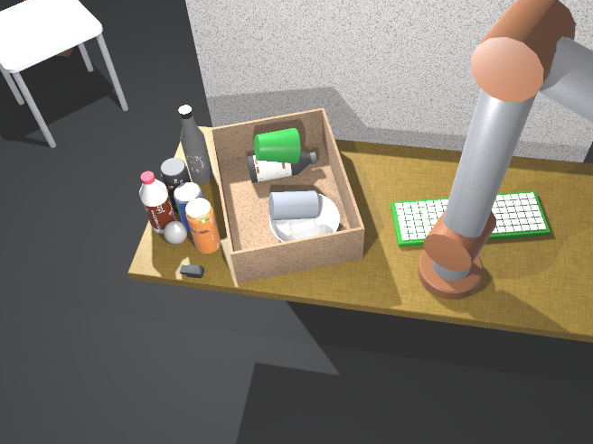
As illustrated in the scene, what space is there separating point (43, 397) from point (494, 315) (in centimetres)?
157.5

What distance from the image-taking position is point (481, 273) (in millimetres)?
1396

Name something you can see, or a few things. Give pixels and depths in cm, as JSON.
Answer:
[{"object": "mug", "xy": [293, 205], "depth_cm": 144.8}, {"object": "bottle", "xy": [156, 202], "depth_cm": 145.9}]

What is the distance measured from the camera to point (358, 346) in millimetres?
2209

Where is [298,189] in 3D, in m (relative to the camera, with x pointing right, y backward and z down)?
(0.006, -1.613, -0.085)

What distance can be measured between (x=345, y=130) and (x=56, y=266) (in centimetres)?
130.9

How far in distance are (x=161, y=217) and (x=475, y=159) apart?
0.765 metres

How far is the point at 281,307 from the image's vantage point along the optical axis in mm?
2319

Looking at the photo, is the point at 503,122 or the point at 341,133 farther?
the point at 341,133

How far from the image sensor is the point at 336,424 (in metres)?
2.041

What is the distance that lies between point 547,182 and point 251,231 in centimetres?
75.4

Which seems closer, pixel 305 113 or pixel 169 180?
pixel 169 180

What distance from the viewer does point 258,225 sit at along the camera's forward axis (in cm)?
154.8

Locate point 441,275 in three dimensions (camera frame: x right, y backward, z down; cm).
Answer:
(32.2, -139.0, 11.9)

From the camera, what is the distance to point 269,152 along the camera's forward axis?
1505mm

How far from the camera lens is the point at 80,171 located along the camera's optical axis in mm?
2786

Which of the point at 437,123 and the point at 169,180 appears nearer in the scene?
the point at 169,180

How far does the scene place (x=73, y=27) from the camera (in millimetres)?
2664
